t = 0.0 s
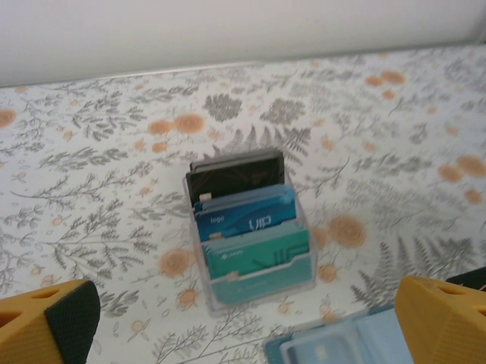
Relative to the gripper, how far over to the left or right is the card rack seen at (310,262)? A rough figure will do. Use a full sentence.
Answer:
Seen from the wrist camera, the card rack seen at (310,262) is offset from the fingertips by 0.06 m to the right.
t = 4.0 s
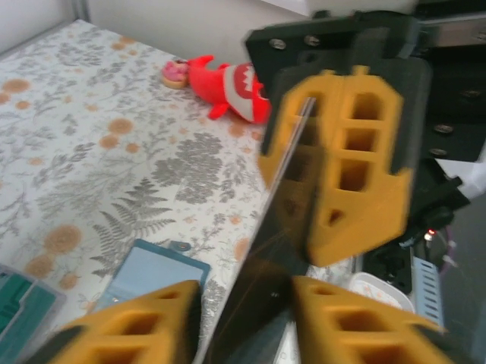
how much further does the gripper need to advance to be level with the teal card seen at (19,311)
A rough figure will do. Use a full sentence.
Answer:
In the pointing direction, the distance still to close between the jaws and the teal card seen at (19,311) is 0.13 m.
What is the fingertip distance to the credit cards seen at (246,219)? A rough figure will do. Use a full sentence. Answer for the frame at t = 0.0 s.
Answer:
From the fingertips, the distance to the credit cards seen at (246,219) comes to 0.18 m.
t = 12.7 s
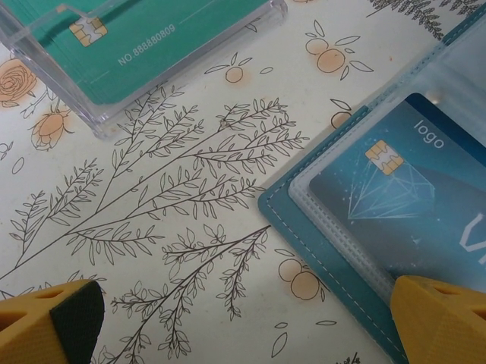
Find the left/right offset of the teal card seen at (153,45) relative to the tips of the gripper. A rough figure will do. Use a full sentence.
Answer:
I need to move sideways to line up with the teal card seen at (153,45), and the move is 0.04 m to the left.
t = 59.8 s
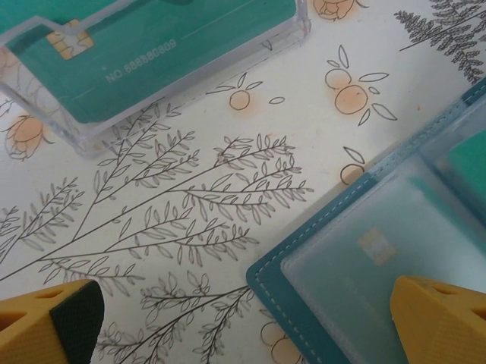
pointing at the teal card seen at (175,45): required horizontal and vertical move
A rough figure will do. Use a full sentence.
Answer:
The sideways and vertical offset from the gripper's axis to the teal card seen at (175,45) is 0.02 m to the left and 0.07 m up.
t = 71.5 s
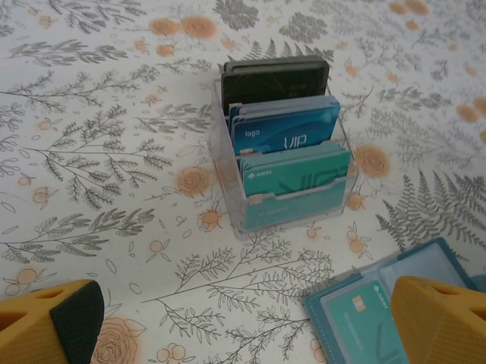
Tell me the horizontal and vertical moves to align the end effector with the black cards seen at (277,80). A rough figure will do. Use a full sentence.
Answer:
The gripper is lined up with the black cards seen at (277,80) once it moves 0.03 m to the right and 0.04 m up.
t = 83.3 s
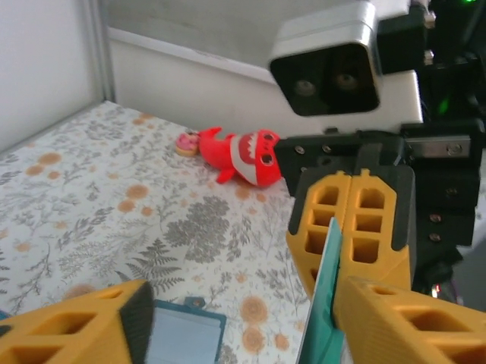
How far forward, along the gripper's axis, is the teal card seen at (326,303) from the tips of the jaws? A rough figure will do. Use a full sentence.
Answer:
Moving straight along its axis, the tool tip reaches the level of the teal card seen at (326,303) after 0.01 m.
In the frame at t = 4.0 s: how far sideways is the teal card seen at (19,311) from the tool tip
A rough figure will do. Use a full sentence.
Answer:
Measured sideways from the fingers, the position of the teal card seen at (19,311) is 0.22 m to the left.
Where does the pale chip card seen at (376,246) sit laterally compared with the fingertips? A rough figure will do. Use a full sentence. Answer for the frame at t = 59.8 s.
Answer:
The side-to-side move that centers the gripper on the pale chip card seen at (376,246) is 0.04 m to the right.
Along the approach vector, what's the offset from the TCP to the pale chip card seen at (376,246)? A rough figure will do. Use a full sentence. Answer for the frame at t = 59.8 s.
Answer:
The remaining forward travel before the fingers are even with the pale chip card seen at (376,246) is 0.01 m.
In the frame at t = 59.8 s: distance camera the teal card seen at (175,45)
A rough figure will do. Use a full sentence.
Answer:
In camera coordinates, the teal card seen at (175,45) has a depth of 0.10 m.
